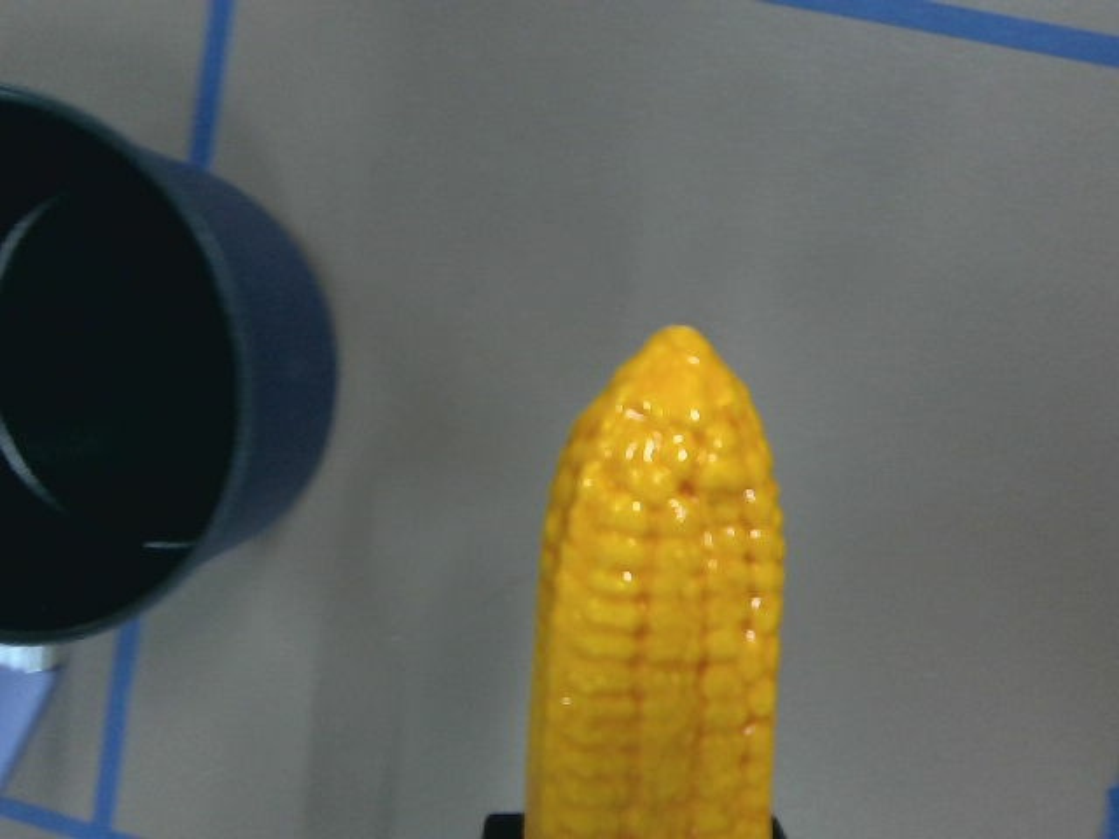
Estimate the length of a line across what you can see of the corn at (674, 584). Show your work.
Physical size: about 3.7 cm
Opposite edges: (538, 578), (783, 590)
Apparent size = sqrt((783 - 538)^2 + (590 - 578)^2) = 245 px
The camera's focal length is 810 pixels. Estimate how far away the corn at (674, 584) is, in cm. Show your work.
Depth = focal length * physical size / apparent size = 810 * 3.7 / 245 = 12.2 cm
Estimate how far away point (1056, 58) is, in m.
0.28
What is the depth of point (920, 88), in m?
0.29
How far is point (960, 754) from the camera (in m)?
0.31
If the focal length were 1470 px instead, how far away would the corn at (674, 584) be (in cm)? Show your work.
Depth = focal length * physical size / apparent size = 1470 * 3.7 / 245 = 22.2 cm
